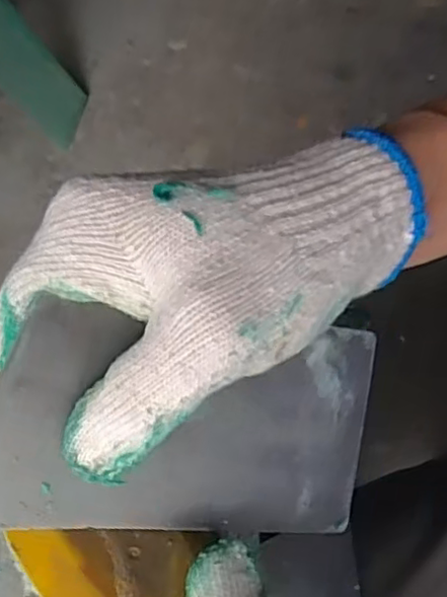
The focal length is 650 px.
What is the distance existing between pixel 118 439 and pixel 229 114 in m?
0.86

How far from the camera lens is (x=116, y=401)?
0.582ft

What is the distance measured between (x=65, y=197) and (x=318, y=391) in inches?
4.25

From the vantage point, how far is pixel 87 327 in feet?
0.63

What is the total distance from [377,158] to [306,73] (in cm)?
87.6

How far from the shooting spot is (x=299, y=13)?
3.652ft

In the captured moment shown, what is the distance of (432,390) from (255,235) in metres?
0.83

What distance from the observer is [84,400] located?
0.611ft

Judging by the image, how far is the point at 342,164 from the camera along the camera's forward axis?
0.21 metres

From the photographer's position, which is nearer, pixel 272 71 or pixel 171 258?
pixel 171 258

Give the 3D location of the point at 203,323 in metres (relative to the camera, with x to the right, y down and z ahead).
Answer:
(-0.006, 0.007, 0.169)

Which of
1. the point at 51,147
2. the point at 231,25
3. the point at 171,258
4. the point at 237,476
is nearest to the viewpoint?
the point at 171,258

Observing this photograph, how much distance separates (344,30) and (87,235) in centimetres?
97.7

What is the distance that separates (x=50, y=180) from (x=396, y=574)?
75.5 cm

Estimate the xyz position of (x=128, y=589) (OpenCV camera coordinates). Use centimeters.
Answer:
(-2.9, 8.9, 18.5)

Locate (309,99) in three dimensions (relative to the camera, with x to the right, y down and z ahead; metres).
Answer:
(0.119, -0.276, 1.041)

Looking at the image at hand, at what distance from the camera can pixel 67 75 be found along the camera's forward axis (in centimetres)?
96.5

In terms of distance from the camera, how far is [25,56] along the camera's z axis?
919 mm

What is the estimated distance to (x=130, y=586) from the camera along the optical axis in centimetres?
18.6

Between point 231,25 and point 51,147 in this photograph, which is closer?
point 51,147

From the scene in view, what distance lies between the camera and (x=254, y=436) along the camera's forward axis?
8.53 inches

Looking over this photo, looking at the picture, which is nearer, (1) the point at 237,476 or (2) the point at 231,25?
(1) the point at 237,476

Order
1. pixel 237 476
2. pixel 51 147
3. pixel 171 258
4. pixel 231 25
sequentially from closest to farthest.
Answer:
pixel 171 258 < pixel 237 476 < pixel 51 147 < pixel 231 25
